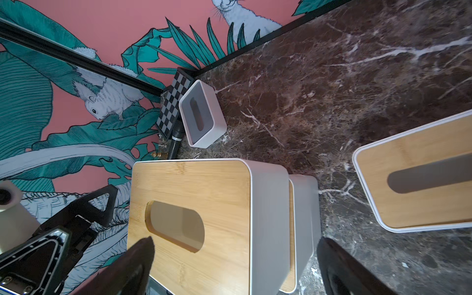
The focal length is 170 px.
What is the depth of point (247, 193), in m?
0.126
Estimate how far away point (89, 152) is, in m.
0.598
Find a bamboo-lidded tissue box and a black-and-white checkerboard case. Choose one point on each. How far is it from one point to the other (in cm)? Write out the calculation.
Bamboo-lidded tissue box: at (210, 208), depth ≈ 14.6 cm
Black-and-white checkerboard case: at (182, 82), depth ≈ 61.5 cm
Gap across the image ≈ 33.3 cm
Depth gap = 61.5 − 14.6 = 46.9 cm
Straight-line distance = √(gap across the image² + depth gap²) = √(33.3² + 46.9²) = 57.5 cm
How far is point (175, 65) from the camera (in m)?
0.625
